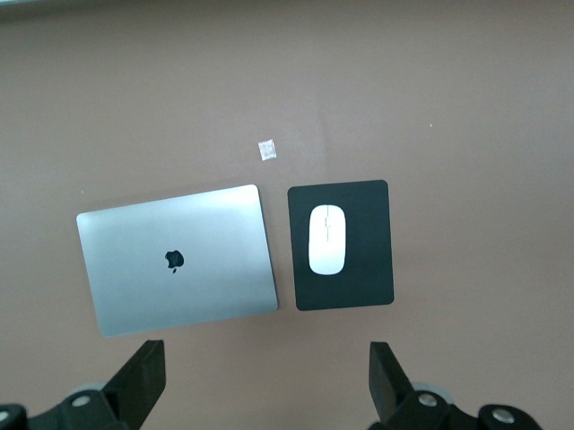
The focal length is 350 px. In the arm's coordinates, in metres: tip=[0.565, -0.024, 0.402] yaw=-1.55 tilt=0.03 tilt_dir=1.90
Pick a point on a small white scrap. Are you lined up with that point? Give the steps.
Small white scrap: pixel (265, 147)
Going straight down, the gripper lands at: (291, 232)
Error right in the image ≈ -0.038 m
Error up in the image ≈ 0.139 m
Image right, in the arm's axes = (cos(yaw), sin(yaw)) = (cos(-1.55), sin(-1.55)) = (0.021, -1.000)
Image up, in the arm's axes = (-sin(yaw), cos(yaw)) = (1.000, 0.021)
Move = error right × image right + error up × image up = -0.038 × (0.021, -1.000) + 0.139 × (1.000, 0.021) = (0.138, 0.041) m
Goal = tip + move = (0.565, -0.024) + (0.138, 0.041) = (0.703, 0.017) m
Length of the move = √(0.138² + 0.041²) = 0.144 m
Lined up (within 0.02 m)? 0.144 ≥ 0.02, so no
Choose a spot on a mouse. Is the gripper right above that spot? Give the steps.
Mouse: pixel (327, 228)
Going straight down, the gripper lands at: (291, 232)
Error right in the image ≈ 0.059 m
Error up in the image ≈ 0.005 m
Image right, in the arm's axes = (cos(yaw), sin(yaw)) = (cos(-1.55), sin(-1.55)) = (0.021, -1.000)
Image up, in the arm's axes = (-sin(yaw), cos(yaw)) = (1.000, 0.021)
Move = error right × image right + error up × image up = 0.059 × (0.021, -1.000) + 0.005 × (1.000, 0.021) = (0.006, -0.059) m
Goal = tip + move = (0.565, -0.024) + (0.006, -0.059) = (0.571, -0.083) m
Length of the move = √(0.006² + (-0.059)²) = 0.059 m
Lined up (within 0.02 m)? 0.059 ≥ 0.02, so no
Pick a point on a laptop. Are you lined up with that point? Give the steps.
Laptop: pixel (184, 260)
Going straight down, the gripper lands at: (291, 232)
Error right in the image ≈ -0.175 m
Error up in the image ≈ -0.040 m
Image right, in the arm's axes = (cos(yaw), sin(yaw)) = (cos(-1.55), sin(-1.55)) = (0.021, -1.000)
Image up, in the arm's axes = (-sin(yaw), cos(yaw)) = (1.000, 0.021)
Move = error right × image right + error up × image up = -0.175 × (0.021, -1.000) + (-0.040) × (1.000, 0.021) = (-0.044, 0.174) m
Goal = tip + move = (0.565, -0.024) + (-0.044, 0.174) = (0.521, 0.150) m
Length of the move = √((-0.044)² + 0.174²) = 0.179 m
Lined up (within 0.02 m)? 0.179 ≥ 0.02, so no
